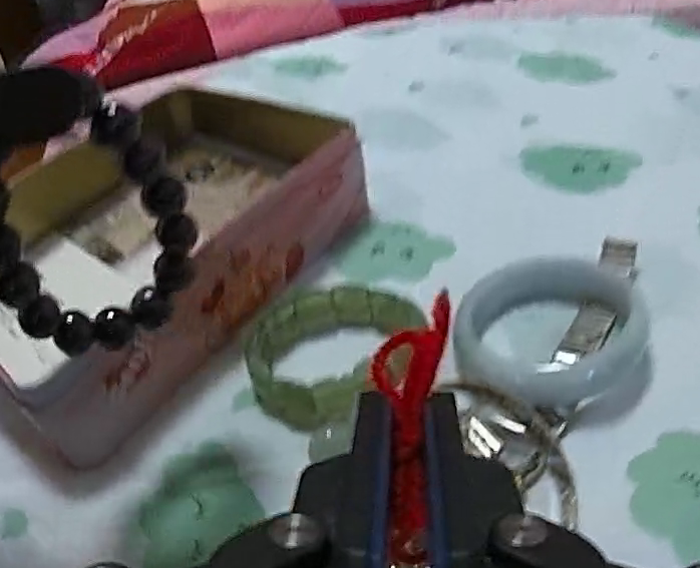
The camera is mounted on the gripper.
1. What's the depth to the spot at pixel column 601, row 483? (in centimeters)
17.4
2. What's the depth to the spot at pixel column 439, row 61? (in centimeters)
41.6
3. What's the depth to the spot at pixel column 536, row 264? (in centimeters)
23.9
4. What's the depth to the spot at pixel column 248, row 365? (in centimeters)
22.6
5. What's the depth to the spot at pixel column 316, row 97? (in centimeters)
40.4
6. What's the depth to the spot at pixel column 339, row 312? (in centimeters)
24.9
